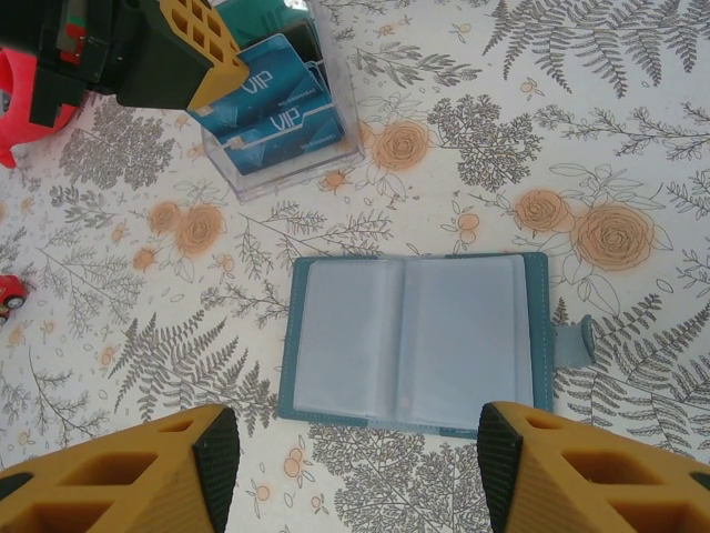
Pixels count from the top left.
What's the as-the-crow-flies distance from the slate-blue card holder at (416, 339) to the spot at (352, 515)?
10.5 centimetres
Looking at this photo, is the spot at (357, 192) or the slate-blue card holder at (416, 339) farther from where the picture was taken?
the spot at (357, 192)
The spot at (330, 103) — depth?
29.7 centimetres
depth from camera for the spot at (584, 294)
23.9 centimetres
